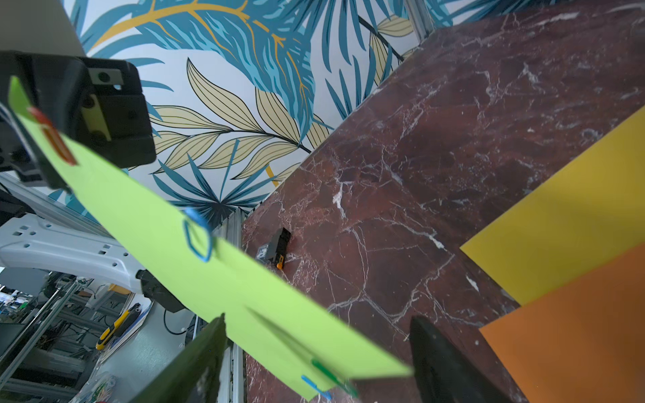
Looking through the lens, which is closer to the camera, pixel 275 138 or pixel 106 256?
pixel 106 256

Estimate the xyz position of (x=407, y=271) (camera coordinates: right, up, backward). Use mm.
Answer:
(98, -75, -266)

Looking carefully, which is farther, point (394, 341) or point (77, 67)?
point (394, 341)

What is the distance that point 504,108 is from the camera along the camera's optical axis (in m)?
0.313

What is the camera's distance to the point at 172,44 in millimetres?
492

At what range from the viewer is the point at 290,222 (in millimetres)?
479

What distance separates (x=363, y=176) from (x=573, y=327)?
29.9cm

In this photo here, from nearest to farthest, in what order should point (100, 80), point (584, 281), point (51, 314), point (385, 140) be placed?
point (100, 80) < point (584, 281) < point (385, 140) < point (51, 314)

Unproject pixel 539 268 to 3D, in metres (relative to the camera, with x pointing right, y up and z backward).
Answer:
(0.183, -0.053, -0.197)

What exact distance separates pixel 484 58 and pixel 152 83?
686 mm

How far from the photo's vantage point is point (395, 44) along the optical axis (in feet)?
2.130

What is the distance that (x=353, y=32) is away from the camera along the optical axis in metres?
0.601

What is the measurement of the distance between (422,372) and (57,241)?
49.2 cm

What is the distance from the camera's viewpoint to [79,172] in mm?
94

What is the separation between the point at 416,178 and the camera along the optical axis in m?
0.337

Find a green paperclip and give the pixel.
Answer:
[332,377]

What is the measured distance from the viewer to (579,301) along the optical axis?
173 mm

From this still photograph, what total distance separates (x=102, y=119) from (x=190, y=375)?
163 mm
